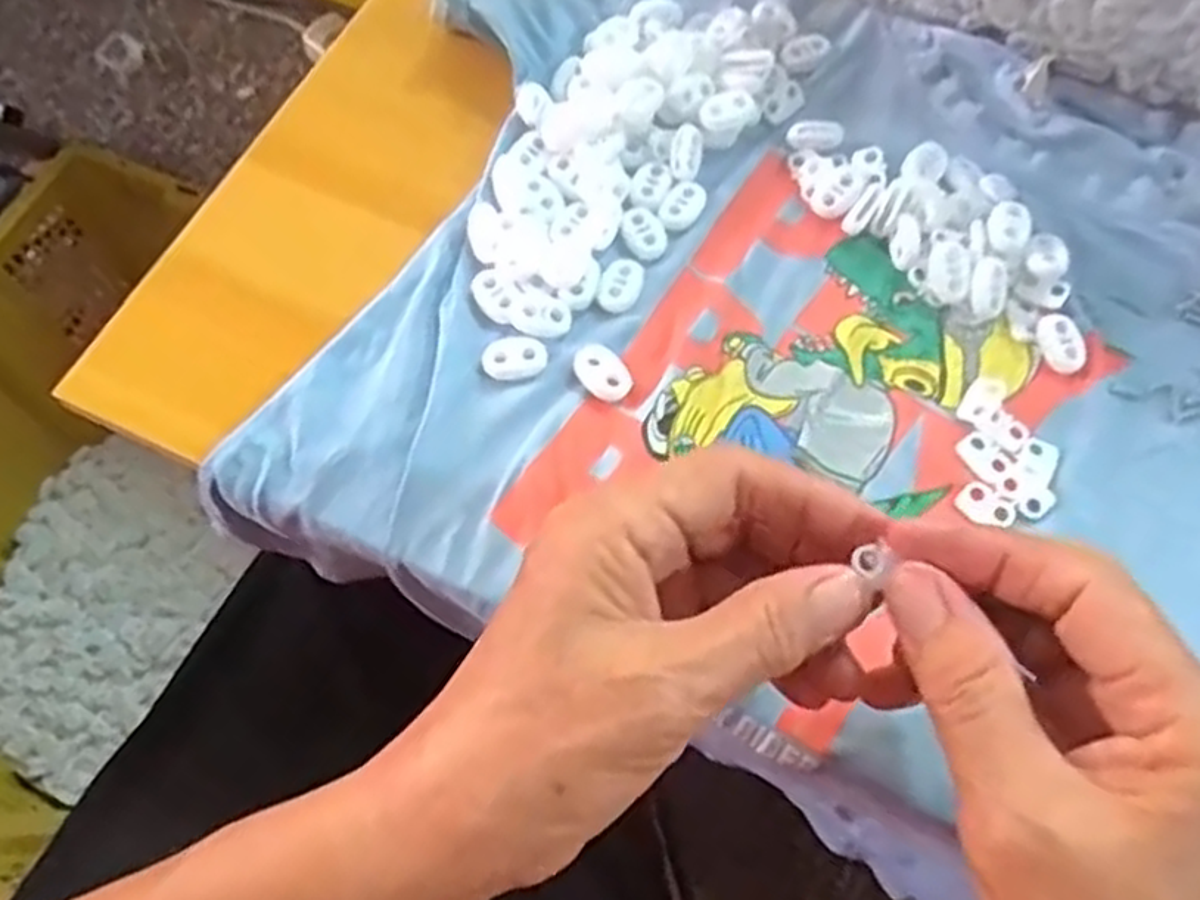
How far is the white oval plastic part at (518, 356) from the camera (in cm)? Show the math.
Edge pixels: (481, 358), (548, 358)
Physical size ≈ 2.4 cm
Apparent size = 548 − 481 = 67 px
Focal length ≈ 960 px
Depth = focal length × physical size ÷ apparent size = 960 × 2.4 ÷ 67 = 34.4 cm
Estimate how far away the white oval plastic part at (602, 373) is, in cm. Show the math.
Edge pixels: (582, 347), (622, 399)
Physical size ≈ 2.4 cm
Apparent size = √((622 − 582)² + (399 − 347)²) = 66 px
Depth = focal length × physical size ÷ apparent size = 960 × 2.4 ÷ 66 = 34.9 cm
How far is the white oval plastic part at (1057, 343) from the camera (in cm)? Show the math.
Edge pixels: (1062, 313), (1062, 374)
Physical size ≈ 2.2 cm
Apparent size = 374 − 313 = 61 px
Depth = focal length × physical size ÷ apparent size = 960 × 2.2 ÷ 61 = 34.6 cm
